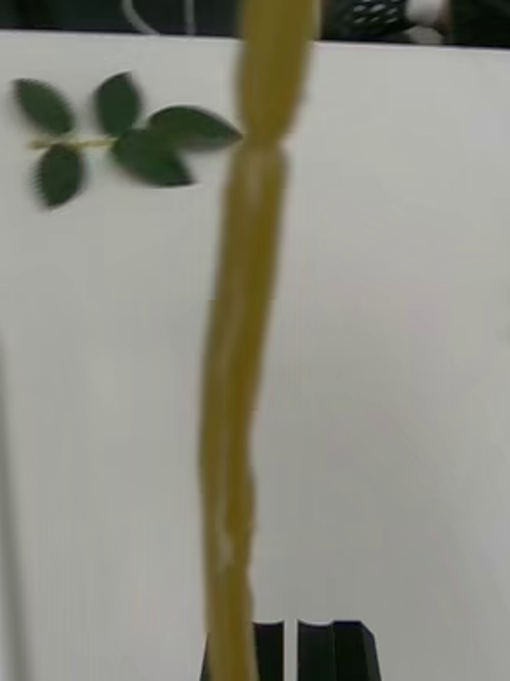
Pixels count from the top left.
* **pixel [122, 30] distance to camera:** 149.8 cm
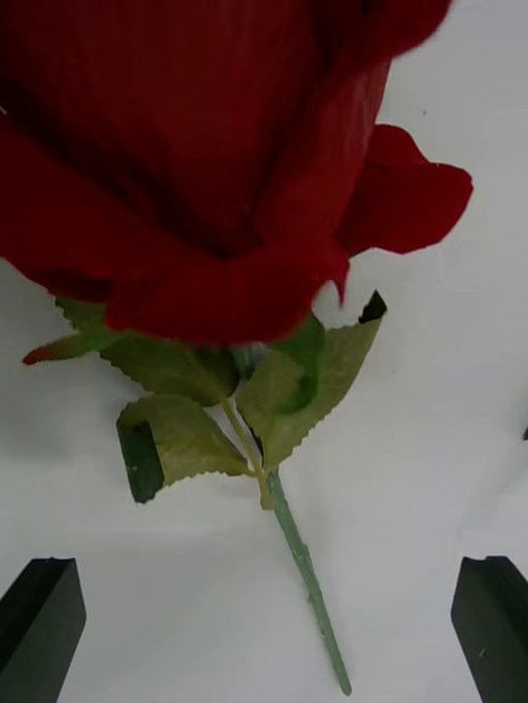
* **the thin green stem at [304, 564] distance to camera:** 17.7 cm
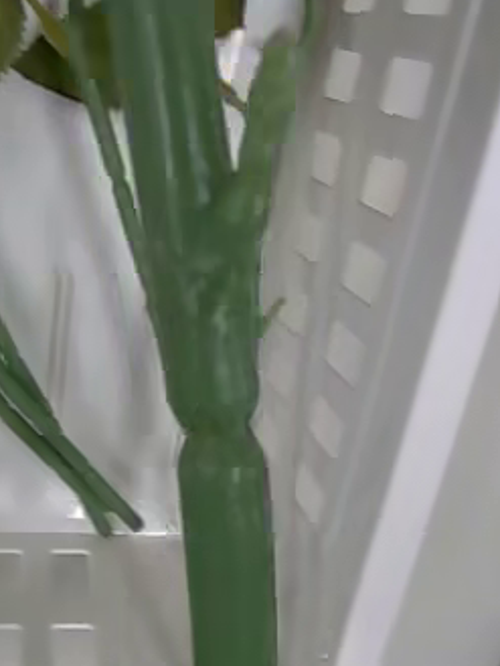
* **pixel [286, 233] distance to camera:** 28.1 cm
